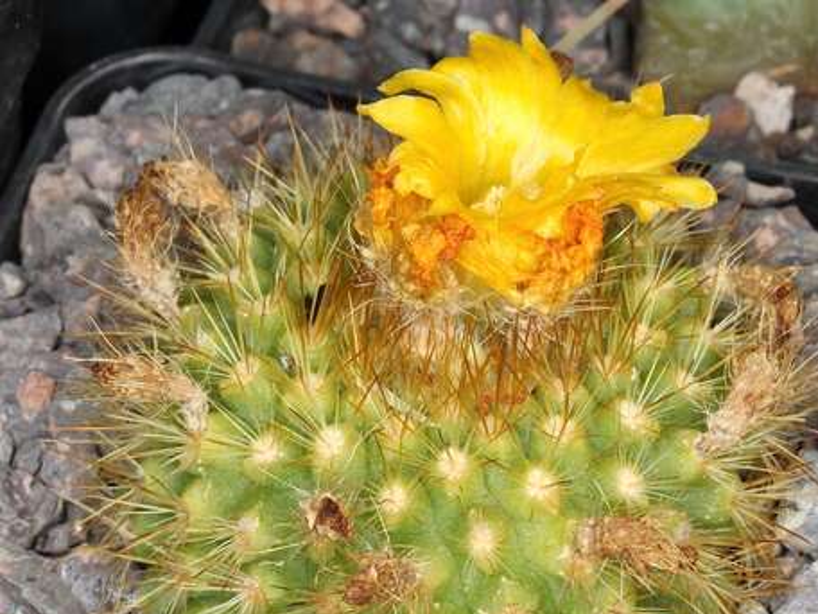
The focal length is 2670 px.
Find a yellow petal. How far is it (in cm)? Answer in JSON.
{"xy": [643, 144], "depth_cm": 26.1}
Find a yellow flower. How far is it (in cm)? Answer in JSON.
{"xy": [517, 173], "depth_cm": 26.3}
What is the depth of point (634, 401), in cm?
26.8
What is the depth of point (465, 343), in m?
0.264
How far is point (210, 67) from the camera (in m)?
0.365
